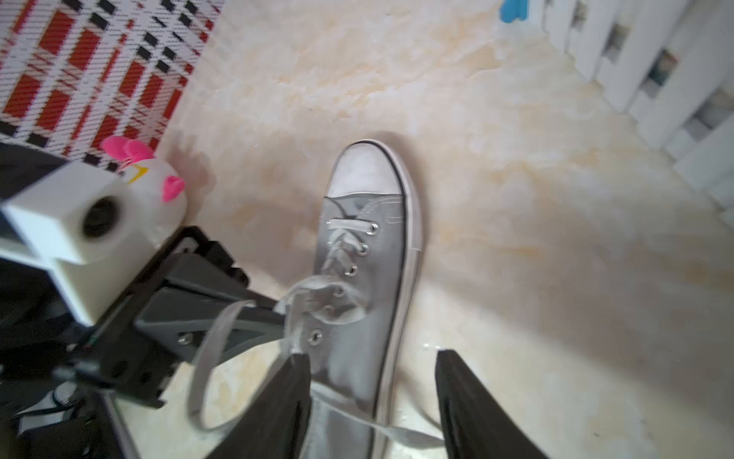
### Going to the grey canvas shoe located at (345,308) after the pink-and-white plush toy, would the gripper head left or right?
right

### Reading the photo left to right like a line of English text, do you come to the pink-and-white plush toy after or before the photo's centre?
before

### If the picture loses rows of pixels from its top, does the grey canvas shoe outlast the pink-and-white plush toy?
yes

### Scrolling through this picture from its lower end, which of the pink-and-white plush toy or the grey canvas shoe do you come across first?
the grey canvas shoe

